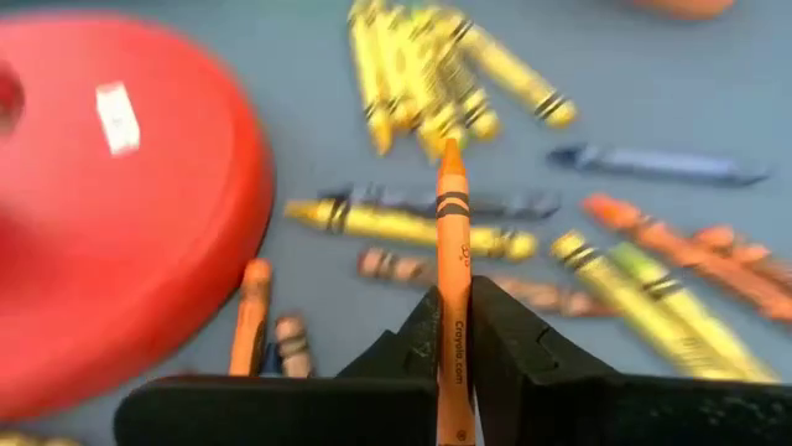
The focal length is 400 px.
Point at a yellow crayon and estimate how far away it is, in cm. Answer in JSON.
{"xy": [691, 354], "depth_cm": 13.1}
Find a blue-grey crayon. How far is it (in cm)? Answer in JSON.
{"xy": [724, 171], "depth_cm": 16.8}
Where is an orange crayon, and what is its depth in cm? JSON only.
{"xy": [254, 302], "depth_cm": 12.9}
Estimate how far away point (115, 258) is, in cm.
11.4
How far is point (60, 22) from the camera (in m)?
0.15
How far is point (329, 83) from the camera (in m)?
0.18
